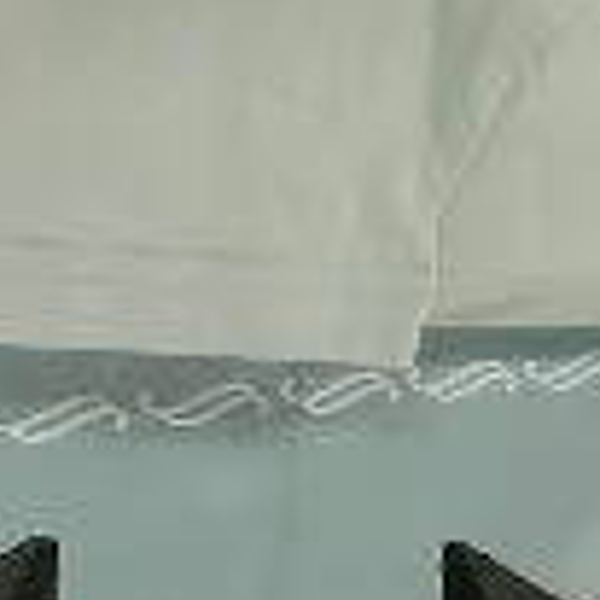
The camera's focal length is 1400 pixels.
- the surface at (66, 311) observed depth: 29 cm.
- depth at the surface at (311, 474): 32 cm.
- farther from camera (the surface at (579, 503) vs the surface at (334, 61)): The surface at (579, 503).
- spatial distance the surface at (166, 78) to the surface at (66, 311): 5 cm.
- the surface at (166, 78) depth value: 29 cm.
